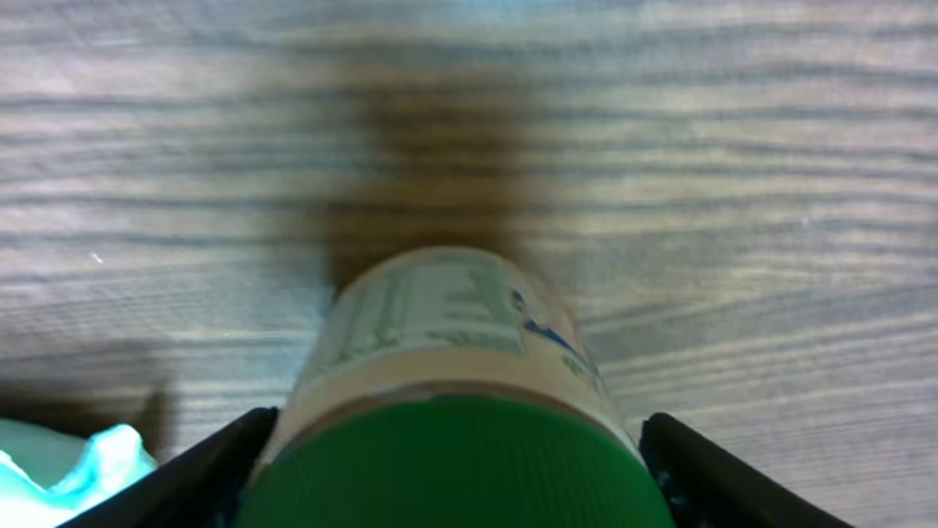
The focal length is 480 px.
Operator: Judging by the camera view, is the green-lidded jar at pixel <447, 427> within 7 cm of the gripper's fingertips, straight-line?
Robot: yes
Operator: Is the green ribbed lid at pixel <487, 462> within 6 cm of the gripper's fingertips in a straight line?
Robot: yes
